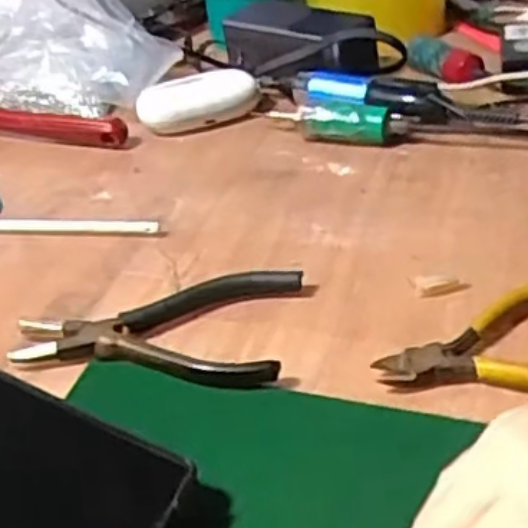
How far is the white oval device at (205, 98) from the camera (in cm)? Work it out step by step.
Opposite edges: (136, 115), (260, 85)
Physical size across the view ≈ 9.7 cm
Apparent size = √((260 - 136)² + (115 - 85)²) = 128 px
Focal length ≈ 850 px
Depth = focal length · physical size / apparent size = 850 · 9.7 / 128 = 64.4 cm
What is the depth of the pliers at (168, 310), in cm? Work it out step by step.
Opposite edges: (10, 361), (279, 361)
Physical size across the view ≈ 13.7 cm
Apparent size = 279 - 10 = 269 px
Depth = focal length · physical size / apparent size = 850 · 13.7 / 269 = 43.3 cm
